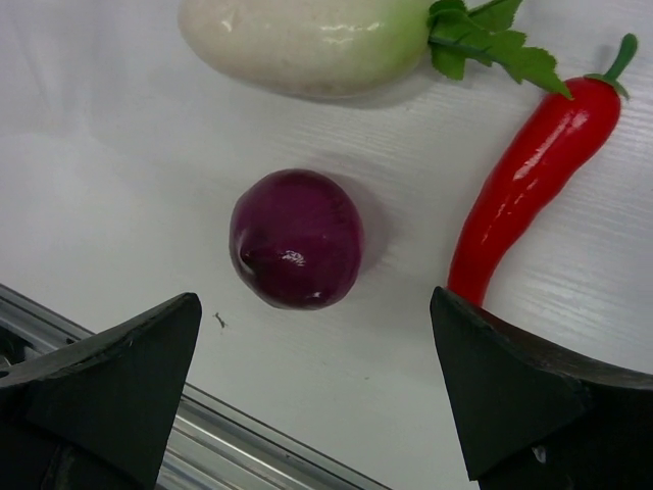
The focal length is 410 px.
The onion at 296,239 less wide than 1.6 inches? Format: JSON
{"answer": false}

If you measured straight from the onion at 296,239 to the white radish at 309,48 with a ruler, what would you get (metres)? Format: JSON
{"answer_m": 0.083}

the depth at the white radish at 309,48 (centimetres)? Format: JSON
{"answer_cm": 17.0}

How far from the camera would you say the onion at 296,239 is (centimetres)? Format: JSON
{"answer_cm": 18.9}

